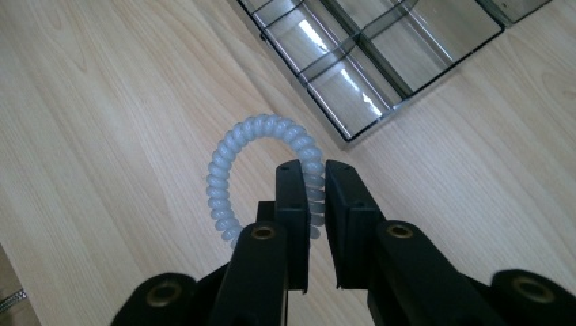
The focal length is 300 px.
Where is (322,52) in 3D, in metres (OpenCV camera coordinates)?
(0.028, -0.088, 0.235)

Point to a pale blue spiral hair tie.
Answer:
(234, 159)

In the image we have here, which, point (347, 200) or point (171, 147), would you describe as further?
point (171, 147)

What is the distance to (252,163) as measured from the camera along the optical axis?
225 millimetres

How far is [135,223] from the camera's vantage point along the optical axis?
223 millimetres

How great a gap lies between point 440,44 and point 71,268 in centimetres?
33.2

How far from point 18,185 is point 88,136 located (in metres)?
0.067

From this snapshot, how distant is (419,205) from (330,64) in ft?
0.404

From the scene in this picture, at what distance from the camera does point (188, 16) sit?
247mm

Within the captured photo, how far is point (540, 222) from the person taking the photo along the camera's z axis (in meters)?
0.206

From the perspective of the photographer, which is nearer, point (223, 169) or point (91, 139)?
point (223, 169)

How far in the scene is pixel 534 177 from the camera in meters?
0.211

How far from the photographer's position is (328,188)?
9.3cm

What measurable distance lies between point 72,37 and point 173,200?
0.555ft

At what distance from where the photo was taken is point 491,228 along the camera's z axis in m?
0.207

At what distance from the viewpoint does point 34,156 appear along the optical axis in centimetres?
23.6

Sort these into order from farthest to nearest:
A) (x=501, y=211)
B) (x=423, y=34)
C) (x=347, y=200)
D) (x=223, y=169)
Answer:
(x=423, y=34) > (x=501, y=211) > (x=223, y=169) > (x=347, y=200)

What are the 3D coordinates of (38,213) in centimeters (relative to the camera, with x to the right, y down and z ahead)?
(-19.4, 4.0, 22.9)
